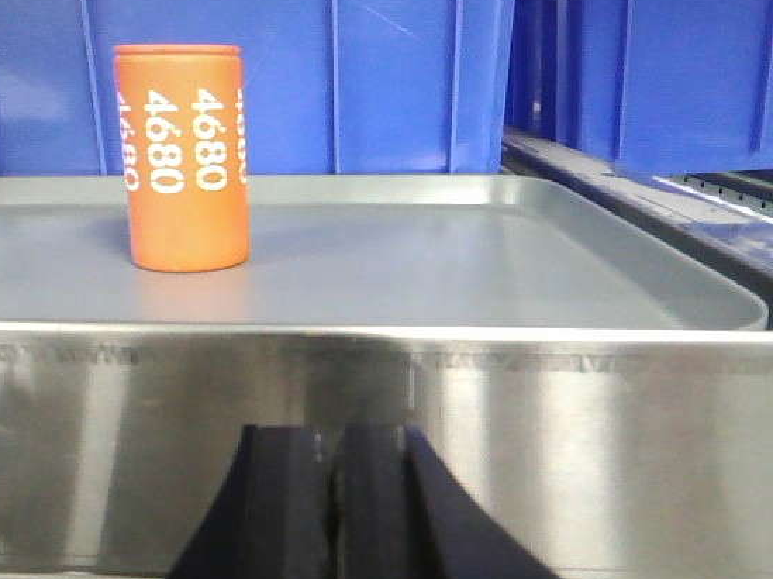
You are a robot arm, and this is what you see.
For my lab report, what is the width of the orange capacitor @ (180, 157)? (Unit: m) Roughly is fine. about 0.04 m
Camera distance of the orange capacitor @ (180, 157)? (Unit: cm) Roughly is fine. about 25 cm
